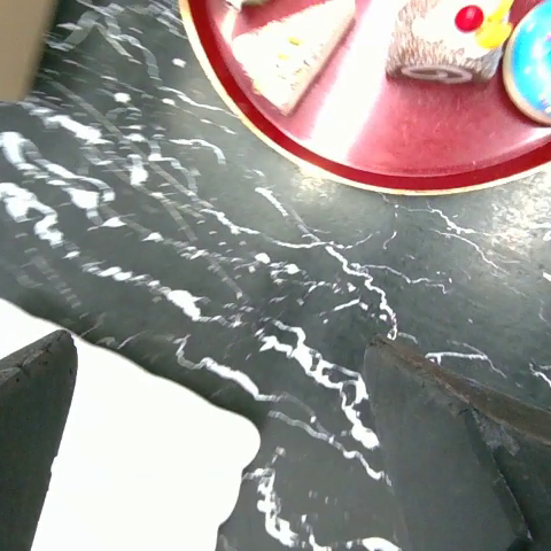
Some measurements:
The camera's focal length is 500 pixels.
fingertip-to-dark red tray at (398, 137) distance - 8.7 inches
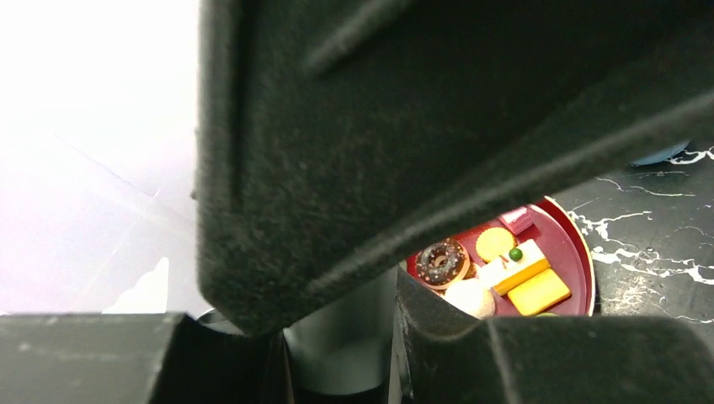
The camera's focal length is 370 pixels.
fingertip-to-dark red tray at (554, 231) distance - 14.4 inches
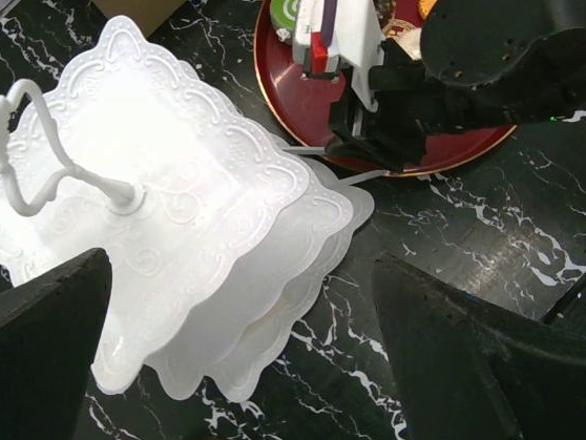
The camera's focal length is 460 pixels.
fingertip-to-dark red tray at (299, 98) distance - 15.1 inches
